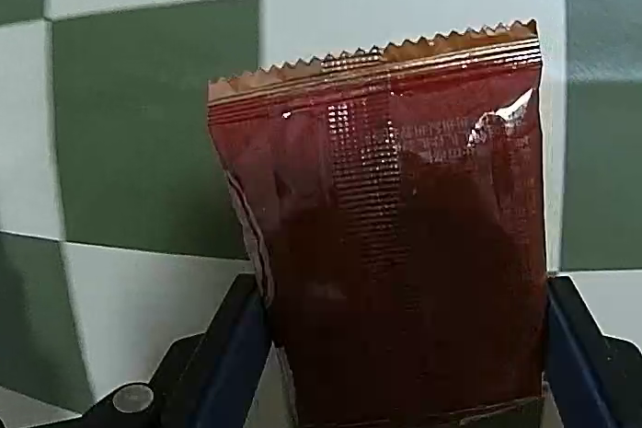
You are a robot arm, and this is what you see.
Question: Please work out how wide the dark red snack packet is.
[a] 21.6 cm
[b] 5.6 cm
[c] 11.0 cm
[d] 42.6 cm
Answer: b

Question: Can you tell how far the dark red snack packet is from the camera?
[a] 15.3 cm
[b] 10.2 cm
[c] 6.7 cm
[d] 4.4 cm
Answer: b

